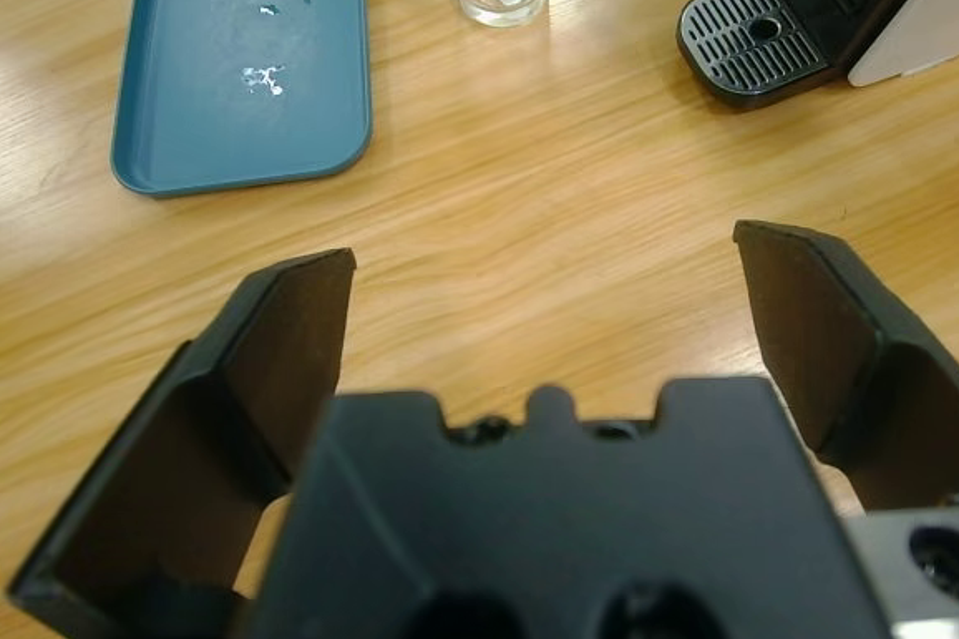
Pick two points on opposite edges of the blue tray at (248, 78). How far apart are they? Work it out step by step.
Actual span ≈ 17.0 cm
Edges: (126, 53), (366, 38)
Span in the image = √((366 − 126)² + (53 − 38)²) = 240 px
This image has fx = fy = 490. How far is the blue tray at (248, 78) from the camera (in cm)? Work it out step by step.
Distance from the camera = focal length × actual span ÷ span in the image = 490 × 17.0 ÷ 240 = 34.7 cm
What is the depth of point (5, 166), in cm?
32.7
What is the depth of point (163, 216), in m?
0.315
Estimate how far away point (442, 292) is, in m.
0.299
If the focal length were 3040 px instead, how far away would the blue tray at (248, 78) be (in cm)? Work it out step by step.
Distance from the camera = focal length × actual span ÷ span in the image = 3040 × 17.0 ÷ 240 = 215.3 cm
